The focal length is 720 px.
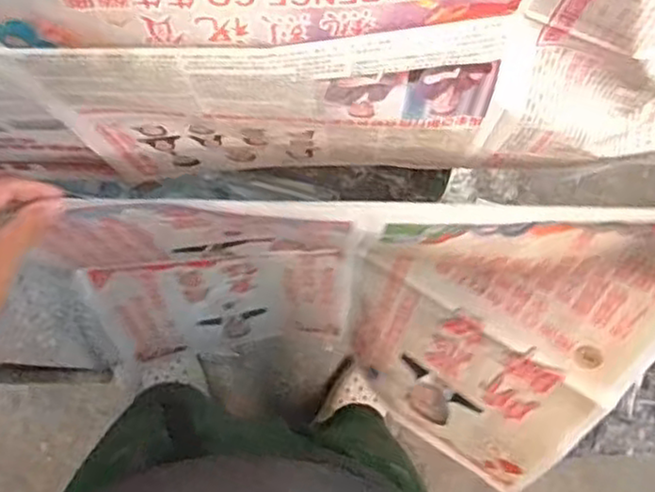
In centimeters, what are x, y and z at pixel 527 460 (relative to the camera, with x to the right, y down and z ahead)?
(25.0, 26.7, 90.9)

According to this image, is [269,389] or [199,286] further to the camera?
[269,389]

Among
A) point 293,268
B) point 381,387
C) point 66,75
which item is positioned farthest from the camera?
point 381,387

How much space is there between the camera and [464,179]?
1.532 m

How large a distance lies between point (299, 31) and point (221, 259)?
48.0 centimetres

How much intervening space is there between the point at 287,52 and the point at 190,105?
0.108 meters

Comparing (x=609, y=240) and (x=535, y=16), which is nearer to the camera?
(x=535, y=16)

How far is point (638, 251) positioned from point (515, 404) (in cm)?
28.0

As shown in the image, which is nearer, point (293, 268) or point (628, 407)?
point (293, 268)

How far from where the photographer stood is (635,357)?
72.0cm

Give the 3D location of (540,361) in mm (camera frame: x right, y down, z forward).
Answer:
(230, 124, 779)

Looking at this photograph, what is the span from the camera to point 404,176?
907 mm

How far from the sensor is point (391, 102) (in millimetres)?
471

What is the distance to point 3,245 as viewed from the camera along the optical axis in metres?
0.499

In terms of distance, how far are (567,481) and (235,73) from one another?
1.331 metres

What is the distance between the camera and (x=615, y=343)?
727 mm

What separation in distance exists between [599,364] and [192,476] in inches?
18.68

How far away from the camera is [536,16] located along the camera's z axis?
411 millimetres

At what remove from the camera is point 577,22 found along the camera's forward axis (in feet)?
1.299

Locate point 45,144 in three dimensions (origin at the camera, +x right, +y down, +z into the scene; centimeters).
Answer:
(-23.8, -8.6, 60.5)

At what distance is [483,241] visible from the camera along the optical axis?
0.600 metres

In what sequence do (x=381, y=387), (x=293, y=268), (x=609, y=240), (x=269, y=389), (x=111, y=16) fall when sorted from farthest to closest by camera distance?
(x=269, y=389), (x=381, y=387), (x=293, y=268), (x=609, y=240), (x=111, y=16)

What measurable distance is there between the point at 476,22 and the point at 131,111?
0.262m
